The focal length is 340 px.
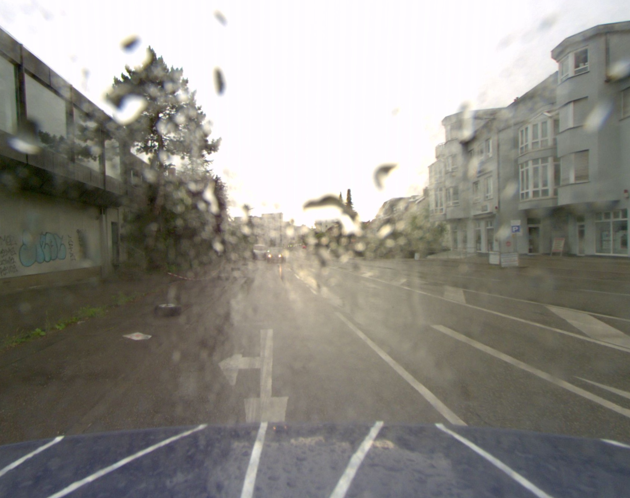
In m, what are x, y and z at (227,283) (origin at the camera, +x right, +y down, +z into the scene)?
(-4.16, 1.63, 15.43)

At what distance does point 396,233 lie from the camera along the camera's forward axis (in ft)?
168

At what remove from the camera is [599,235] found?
72.8 feet

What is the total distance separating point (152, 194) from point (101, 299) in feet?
36.4

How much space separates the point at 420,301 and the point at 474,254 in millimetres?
21865

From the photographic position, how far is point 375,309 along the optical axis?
9.04 meters

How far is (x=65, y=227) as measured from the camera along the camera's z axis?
12676mm

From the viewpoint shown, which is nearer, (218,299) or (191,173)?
(218,299)

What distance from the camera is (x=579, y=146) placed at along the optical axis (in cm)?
2069

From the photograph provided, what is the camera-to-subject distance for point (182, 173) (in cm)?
3176

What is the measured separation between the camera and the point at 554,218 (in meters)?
25.5

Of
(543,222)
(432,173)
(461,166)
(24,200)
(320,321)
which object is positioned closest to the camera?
(320,321)

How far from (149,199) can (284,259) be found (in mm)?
19035

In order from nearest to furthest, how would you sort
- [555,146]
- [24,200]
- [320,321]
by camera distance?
[320,321] < [24,200] < [555,146]

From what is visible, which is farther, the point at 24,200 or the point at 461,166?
the point at 461,166

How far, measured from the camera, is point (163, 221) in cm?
2052

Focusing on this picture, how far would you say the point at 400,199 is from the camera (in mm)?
78508

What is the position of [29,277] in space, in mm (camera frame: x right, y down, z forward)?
(-9908, 968, 10479)

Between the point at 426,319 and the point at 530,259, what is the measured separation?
767 inches

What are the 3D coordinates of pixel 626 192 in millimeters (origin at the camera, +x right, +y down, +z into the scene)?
(15451, -2845, 19935)

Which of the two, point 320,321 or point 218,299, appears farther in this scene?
point 218,299

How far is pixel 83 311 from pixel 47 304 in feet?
5.37

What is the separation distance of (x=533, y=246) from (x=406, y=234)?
85.0 feet
